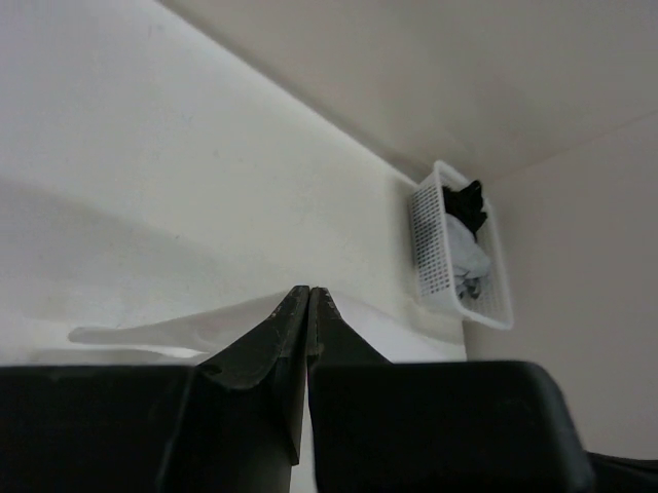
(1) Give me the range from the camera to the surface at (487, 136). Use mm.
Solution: 870 mm
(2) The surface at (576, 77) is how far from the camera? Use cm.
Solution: 72.2 cm
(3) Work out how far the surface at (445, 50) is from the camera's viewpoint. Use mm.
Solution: 675 mm
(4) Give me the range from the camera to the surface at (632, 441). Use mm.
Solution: 695 mm
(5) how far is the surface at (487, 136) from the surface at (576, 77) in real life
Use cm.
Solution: 19.0 cm
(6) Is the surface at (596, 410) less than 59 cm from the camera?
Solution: no
